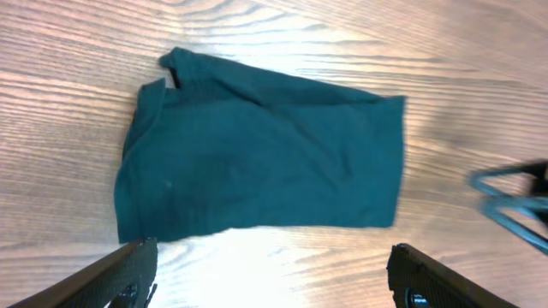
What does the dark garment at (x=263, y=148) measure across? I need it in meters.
0.182 metres
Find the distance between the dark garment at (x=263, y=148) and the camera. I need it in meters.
0.323 metres
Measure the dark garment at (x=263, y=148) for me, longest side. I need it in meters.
0.335 metres
